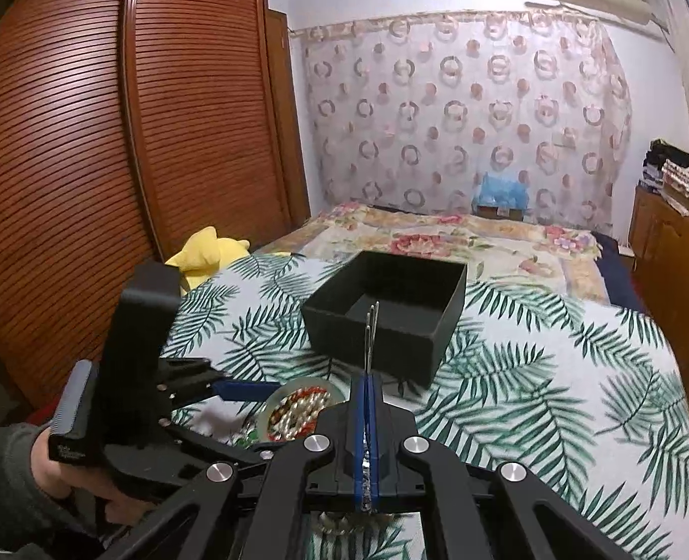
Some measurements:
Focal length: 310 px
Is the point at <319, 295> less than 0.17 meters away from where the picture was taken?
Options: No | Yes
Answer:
No
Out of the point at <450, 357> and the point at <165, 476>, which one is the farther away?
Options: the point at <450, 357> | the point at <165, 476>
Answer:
the point at <450, 357>
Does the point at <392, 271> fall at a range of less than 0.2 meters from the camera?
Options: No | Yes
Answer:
No
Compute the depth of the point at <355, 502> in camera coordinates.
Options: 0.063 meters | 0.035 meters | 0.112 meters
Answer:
0.063 meters
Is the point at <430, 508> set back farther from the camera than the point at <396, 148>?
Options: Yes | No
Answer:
No
